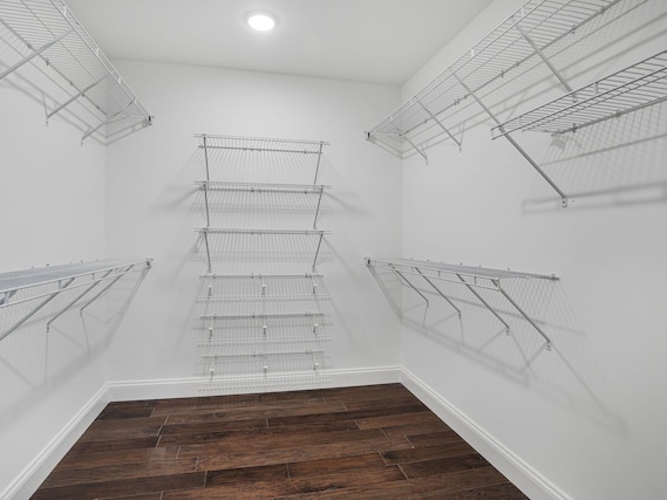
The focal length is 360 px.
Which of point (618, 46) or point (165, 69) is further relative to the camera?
point (165, 69)

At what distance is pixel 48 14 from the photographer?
1496 millimetres

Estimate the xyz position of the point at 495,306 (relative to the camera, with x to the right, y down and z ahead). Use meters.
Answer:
(0.82, 0.29, 1.87)

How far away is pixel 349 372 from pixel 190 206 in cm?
172

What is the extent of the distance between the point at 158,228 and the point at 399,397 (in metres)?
2.09

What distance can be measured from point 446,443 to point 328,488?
76 centimetres

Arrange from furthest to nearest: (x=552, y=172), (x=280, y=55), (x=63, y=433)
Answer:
(x=280, y=55), (x=63, y=433), (x=552, y=172)

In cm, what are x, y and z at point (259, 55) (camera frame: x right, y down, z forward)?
(-50, -130, 240)

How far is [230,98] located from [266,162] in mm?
514

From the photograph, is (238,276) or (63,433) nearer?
(63,433)

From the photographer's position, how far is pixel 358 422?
7.42 ft

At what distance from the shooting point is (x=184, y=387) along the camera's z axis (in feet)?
8.28

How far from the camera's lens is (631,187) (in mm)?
1244

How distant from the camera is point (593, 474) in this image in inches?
53.7

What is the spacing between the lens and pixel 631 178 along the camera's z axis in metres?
1.24

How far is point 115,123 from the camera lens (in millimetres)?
2420

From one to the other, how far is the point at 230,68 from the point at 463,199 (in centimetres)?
187

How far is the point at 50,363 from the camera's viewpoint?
173 centimetres

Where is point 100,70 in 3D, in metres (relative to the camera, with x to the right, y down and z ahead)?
(-1.40, -1.07, 2.12)

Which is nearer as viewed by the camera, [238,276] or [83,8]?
[83,8]

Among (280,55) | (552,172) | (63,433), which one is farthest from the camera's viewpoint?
(280,55)

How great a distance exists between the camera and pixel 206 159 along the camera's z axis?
8.22ft

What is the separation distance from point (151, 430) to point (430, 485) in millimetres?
1569
